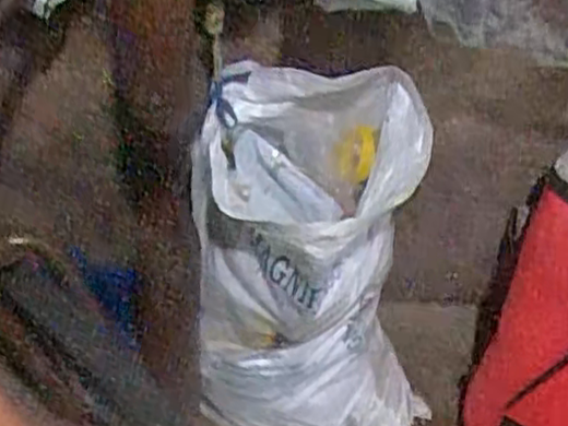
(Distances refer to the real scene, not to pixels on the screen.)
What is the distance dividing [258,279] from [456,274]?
507 millimetres

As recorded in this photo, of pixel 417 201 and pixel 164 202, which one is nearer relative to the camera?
pixel 164 202

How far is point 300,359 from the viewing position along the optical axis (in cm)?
128.0

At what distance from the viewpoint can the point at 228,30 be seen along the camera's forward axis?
42.35 inches

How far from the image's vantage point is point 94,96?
1103 millimetres

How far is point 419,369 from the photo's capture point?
1.621m

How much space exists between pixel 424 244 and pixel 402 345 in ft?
0.820

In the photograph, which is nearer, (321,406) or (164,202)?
(164,202)

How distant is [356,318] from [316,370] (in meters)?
0.115

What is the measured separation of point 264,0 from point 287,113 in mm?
197

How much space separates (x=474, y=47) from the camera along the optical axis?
1.038 meters

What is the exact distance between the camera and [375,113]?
1.082 meters

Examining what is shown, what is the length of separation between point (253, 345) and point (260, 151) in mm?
310

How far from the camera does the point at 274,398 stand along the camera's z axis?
132.7 cm

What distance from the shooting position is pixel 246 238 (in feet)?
3.789

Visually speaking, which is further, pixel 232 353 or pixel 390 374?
pixel 390 374

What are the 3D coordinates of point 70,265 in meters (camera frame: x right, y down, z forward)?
(-0.318, 0.079, 1.201)

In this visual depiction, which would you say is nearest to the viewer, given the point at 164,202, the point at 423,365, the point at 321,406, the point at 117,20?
the point at 117,20

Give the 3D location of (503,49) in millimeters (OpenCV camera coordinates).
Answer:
(274, -204, 1018)

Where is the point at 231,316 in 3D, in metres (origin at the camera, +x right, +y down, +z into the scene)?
(-0.083, 0.161, 1.256)

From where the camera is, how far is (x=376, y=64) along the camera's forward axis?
1037mm

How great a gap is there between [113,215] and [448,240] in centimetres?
61.2

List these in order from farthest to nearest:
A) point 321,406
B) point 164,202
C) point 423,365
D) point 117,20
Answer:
point 423,365
point 321,406
point 164,202
point 117,20
